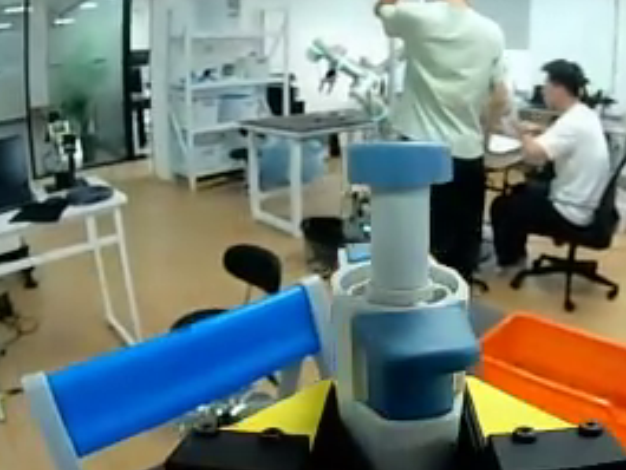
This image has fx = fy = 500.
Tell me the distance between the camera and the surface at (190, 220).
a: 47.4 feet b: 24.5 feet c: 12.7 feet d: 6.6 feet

c

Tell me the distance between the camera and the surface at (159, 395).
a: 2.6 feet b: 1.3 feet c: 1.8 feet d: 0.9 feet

b

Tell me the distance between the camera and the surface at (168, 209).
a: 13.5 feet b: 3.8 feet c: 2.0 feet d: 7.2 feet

a

